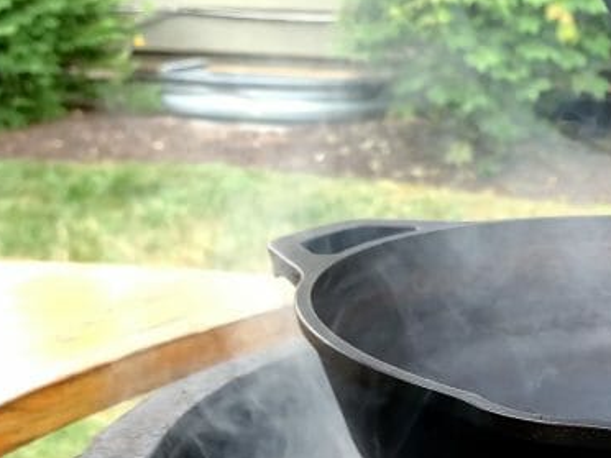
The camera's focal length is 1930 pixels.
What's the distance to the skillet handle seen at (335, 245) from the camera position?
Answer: 69.6 cm
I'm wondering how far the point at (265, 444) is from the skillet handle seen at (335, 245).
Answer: 8.9 cm
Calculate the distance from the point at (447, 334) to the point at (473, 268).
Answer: 2.5 cm
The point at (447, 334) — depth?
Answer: 66.7 cm
